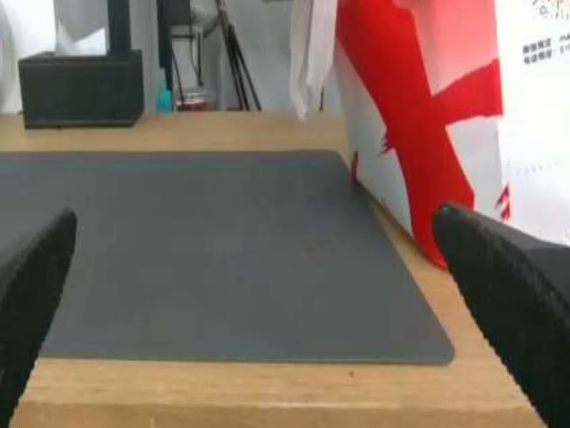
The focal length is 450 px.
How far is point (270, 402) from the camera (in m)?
0.262
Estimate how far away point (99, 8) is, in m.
1.084
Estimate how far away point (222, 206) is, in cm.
50.0
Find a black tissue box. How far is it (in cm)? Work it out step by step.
Location: (68, 92)
Edges: (21, 91), (143, 87)
Apparent size = sqrt((143 - 21)^2 + (91 - 87)^2) = 122 px
Physical size: about 21.5 cm
Depth = focal length * physical size / apparent size = 450 * 21.5 / 122 = 79.3 cm
